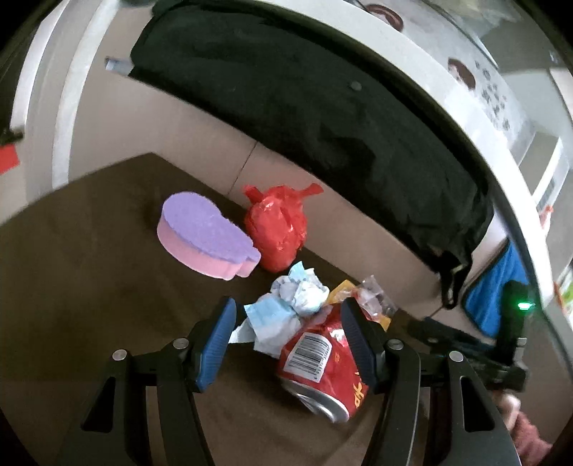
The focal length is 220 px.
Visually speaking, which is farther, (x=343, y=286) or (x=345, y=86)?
(x=343, y=286)

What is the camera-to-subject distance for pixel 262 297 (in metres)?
0.19

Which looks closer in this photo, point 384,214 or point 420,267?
point 384,214

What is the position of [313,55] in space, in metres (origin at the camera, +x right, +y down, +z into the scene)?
(0.033, -0.232, 0.199)

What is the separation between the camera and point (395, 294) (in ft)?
1.15

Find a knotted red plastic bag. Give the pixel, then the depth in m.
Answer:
(277, 225), 0.218 m

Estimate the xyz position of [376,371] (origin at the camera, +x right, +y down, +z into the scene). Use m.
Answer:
(0.032, 0.046, 0.065)

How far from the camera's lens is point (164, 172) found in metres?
0.27

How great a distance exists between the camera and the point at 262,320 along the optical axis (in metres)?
0.17

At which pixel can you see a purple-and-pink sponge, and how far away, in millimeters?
(203, 236), 188 millimeters

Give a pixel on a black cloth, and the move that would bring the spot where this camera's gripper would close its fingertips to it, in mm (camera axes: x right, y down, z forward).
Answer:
[304,107], offset (21, -195, 96)

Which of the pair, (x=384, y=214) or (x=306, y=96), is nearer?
(x=306, y=96)

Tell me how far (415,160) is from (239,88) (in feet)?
0.80

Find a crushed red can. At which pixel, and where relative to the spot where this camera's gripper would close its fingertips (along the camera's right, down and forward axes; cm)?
(322, 373), offset (2.2, 4.7, -1.0)

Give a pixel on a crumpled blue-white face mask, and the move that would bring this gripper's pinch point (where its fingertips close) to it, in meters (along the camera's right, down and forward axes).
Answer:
(286, 308), offset (-0.001, 0.022, 0.054)

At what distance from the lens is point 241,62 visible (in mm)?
211

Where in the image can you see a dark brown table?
(89, 286)

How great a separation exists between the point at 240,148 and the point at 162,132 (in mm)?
148

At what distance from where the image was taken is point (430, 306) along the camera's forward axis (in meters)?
0.35

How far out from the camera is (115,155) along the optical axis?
1.036 feet

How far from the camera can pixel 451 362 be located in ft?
0.19

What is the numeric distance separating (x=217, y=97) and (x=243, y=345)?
0.29m

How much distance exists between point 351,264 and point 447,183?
0.20 m
